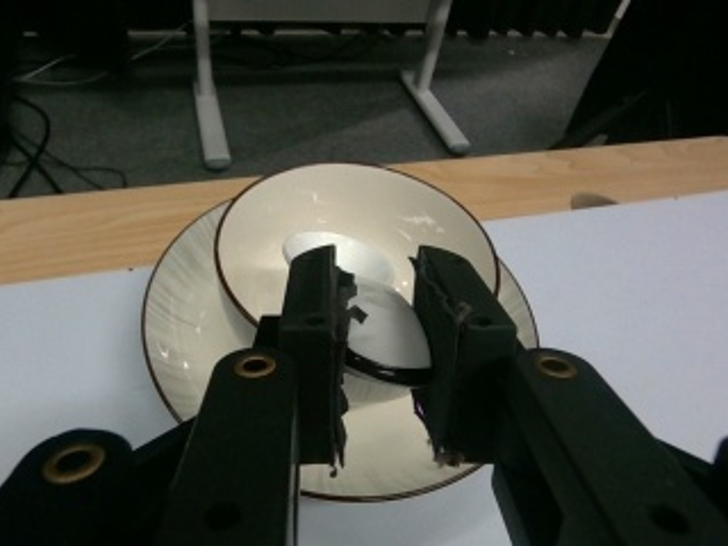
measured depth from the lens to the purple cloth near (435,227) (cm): Not found
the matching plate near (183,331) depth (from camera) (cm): 22
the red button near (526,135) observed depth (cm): No red button visible
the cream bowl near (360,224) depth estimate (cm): 24
